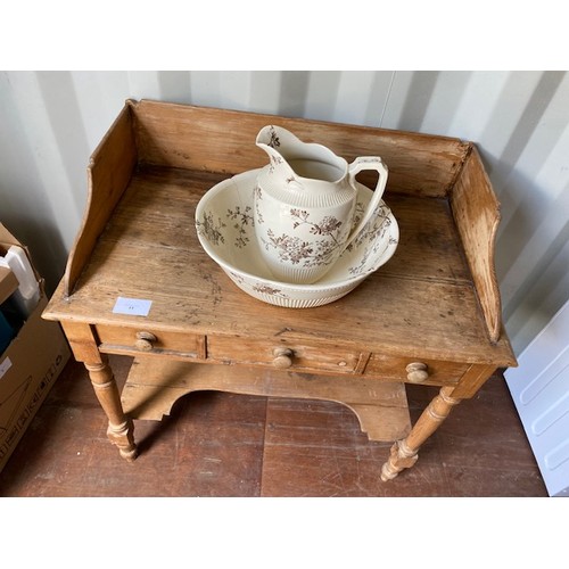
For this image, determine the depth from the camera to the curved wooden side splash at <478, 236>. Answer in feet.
4.1 feet
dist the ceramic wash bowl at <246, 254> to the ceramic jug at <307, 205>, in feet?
0.7 feet
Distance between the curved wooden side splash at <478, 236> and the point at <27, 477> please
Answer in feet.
3.8 feet
